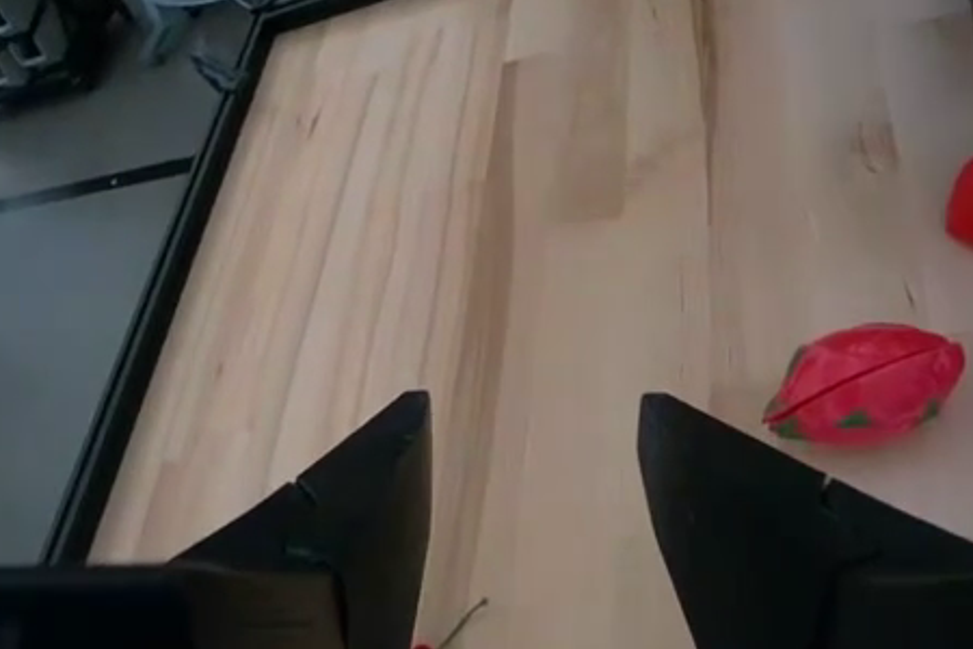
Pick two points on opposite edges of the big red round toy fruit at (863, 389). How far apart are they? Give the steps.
True span ≈ 4.7 cm
Opposite edges: (863, 325), (863, 444)
Span in the image = 444 − 325 = 119 px
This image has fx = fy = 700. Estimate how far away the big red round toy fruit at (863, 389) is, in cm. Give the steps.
Depth = focal length × true span ÷ span in the image = 700 × 4.7 ÷ 119 = 27.6 cm
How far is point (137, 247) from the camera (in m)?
2.091
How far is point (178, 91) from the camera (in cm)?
248.6
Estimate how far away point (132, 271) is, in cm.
204.4
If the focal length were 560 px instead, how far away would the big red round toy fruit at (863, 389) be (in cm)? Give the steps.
Depth = focal length × true span ÷ span in the image = 560 × 4.7 ÷ 119 = 22.1 cm
